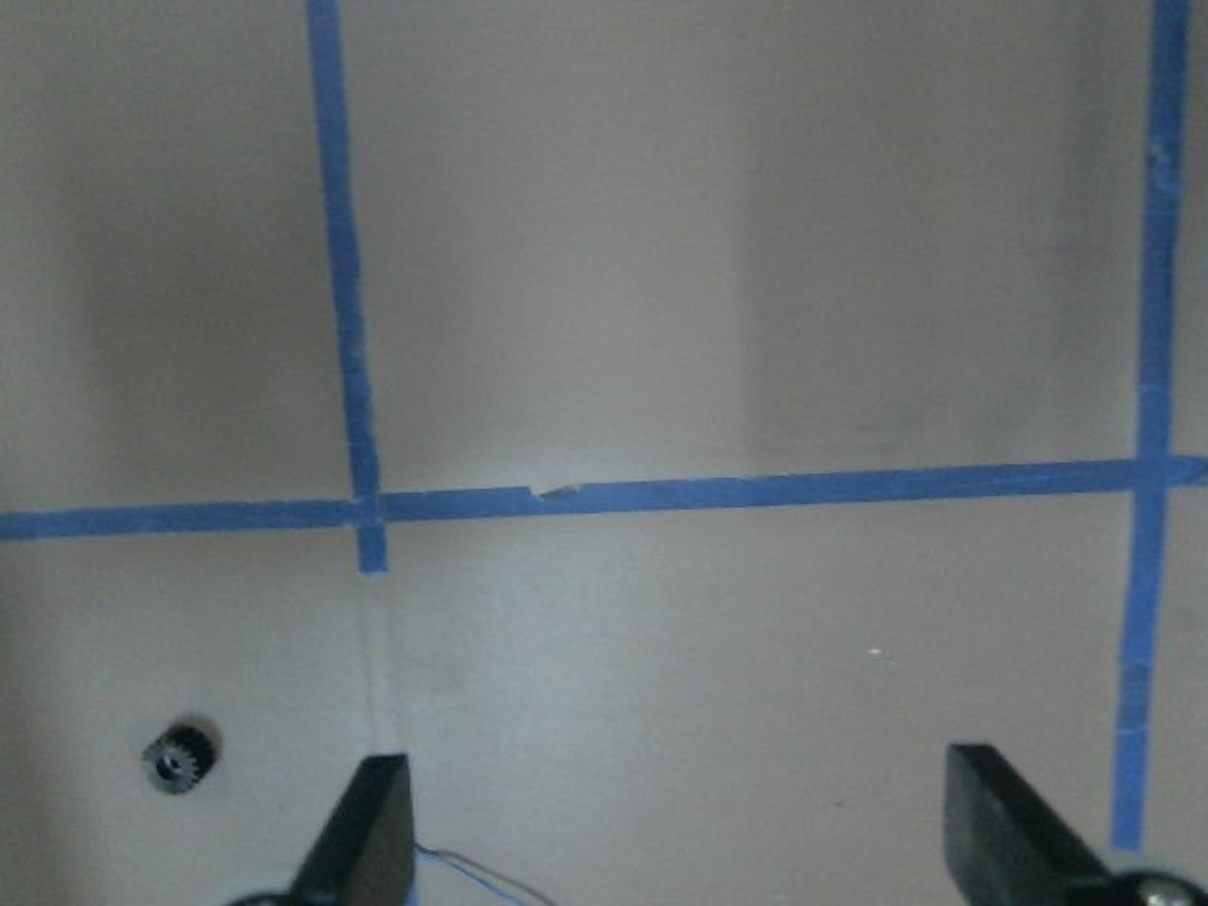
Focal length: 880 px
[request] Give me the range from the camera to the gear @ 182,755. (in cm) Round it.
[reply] 31 centimetres.
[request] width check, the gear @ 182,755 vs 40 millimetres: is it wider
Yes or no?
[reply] No.
